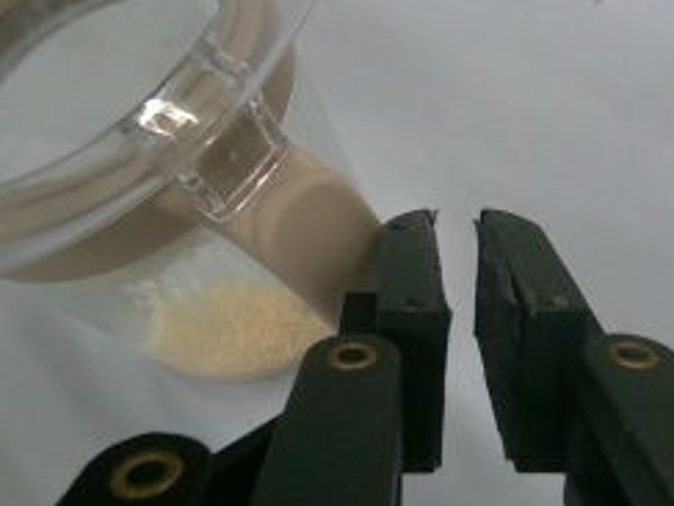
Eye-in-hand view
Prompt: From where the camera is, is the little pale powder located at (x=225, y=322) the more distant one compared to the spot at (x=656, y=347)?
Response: yes

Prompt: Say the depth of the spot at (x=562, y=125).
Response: 0.182 m

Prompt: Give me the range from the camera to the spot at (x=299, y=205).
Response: 0.081 m

